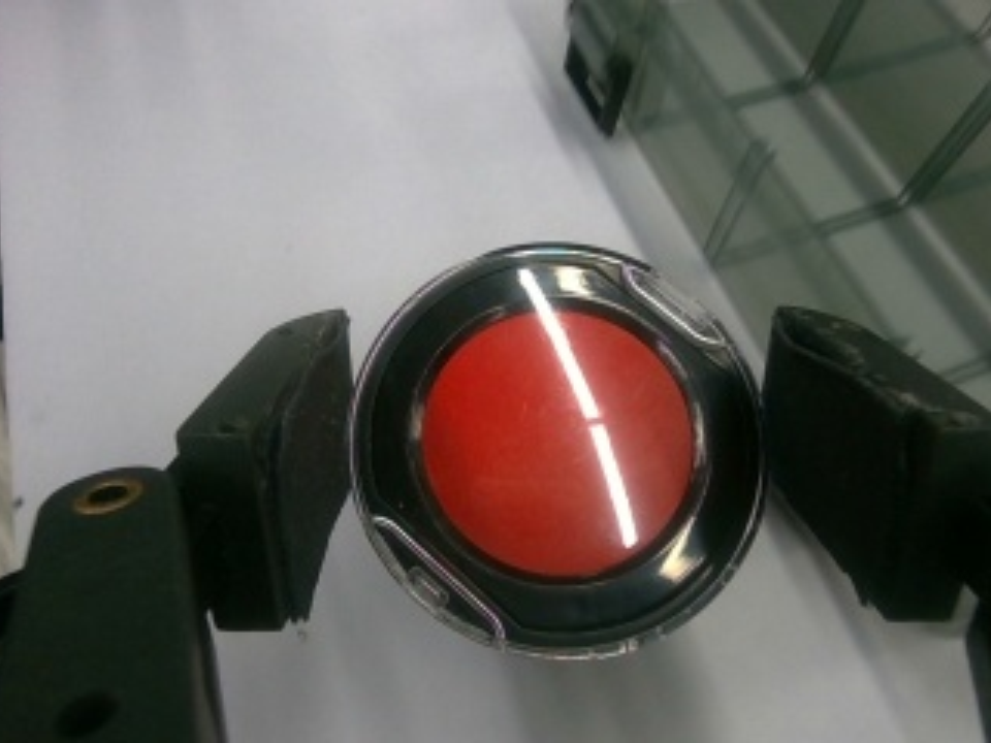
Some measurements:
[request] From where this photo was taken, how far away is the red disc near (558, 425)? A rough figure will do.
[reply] about 9 cm
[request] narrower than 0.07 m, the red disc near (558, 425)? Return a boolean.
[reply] true
